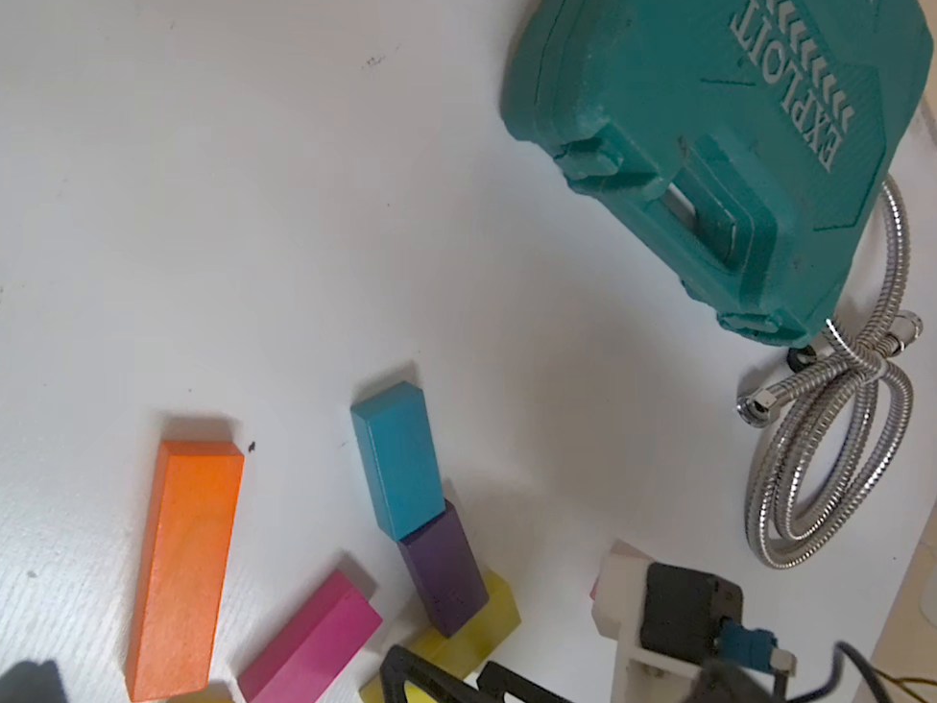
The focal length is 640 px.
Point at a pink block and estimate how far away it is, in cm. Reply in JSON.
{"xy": [332, 628], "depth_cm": 27.6}
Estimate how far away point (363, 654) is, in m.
0.31
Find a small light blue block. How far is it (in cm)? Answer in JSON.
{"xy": [390, 420], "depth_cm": 27.0}
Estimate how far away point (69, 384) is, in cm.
21.4
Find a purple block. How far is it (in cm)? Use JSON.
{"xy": [447, 576], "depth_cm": 30.8}
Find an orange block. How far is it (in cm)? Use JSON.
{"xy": [198, 468], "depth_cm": 22.9}
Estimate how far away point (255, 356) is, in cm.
24.7
